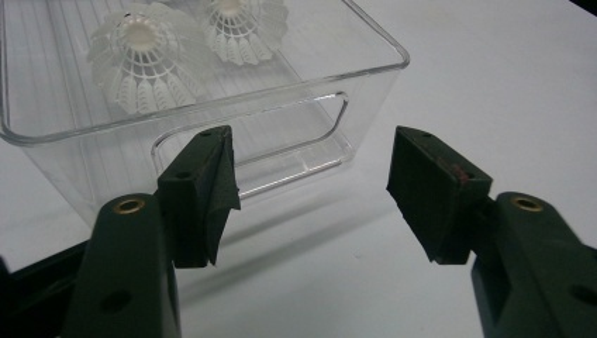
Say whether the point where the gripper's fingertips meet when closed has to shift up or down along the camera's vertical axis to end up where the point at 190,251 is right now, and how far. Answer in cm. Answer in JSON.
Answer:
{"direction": "down", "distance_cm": 2.7}

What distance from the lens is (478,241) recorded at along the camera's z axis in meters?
0.078

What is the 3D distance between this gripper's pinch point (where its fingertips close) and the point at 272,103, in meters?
0.027

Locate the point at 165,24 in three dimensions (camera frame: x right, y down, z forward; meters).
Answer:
(-0.089, -0.096, 0.201)

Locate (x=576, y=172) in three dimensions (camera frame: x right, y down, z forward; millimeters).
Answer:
(220, 2, 241)

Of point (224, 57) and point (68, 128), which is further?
point (224, 57)

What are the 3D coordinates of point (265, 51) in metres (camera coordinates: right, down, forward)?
(-0.027, -0.094, 0.244)

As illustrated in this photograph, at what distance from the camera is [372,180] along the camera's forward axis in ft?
0.637

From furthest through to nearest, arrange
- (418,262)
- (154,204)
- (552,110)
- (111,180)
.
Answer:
(552,110)
(418,262)
(111,180)
(154,204)

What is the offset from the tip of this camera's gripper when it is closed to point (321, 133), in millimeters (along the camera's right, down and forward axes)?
(11, -20, 101)

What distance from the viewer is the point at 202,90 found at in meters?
0.205

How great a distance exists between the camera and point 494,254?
0.070m

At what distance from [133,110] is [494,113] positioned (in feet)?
0.935

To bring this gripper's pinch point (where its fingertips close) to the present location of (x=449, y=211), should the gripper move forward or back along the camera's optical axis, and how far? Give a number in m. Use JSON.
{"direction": "back", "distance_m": 0.027}

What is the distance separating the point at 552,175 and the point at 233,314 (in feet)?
0.826

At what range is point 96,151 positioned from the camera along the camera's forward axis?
0.093 meters

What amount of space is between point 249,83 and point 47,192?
0.138m

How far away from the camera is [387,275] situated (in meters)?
0.159

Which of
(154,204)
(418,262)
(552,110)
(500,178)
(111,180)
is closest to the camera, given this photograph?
(154,204)

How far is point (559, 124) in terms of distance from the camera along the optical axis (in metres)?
0.277

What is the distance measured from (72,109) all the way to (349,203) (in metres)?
0.174

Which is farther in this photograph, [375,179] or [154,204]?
[375,179]

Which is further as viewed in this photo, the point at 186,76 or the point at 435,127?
the point at 435,127

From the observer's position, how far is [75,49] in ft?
0.694

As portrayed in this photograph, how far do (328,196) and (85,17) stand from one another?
9.16 inches

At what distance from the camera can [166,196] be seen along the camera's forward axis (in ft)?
0.250

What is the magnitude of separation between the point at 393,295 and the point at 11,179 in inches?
7.76
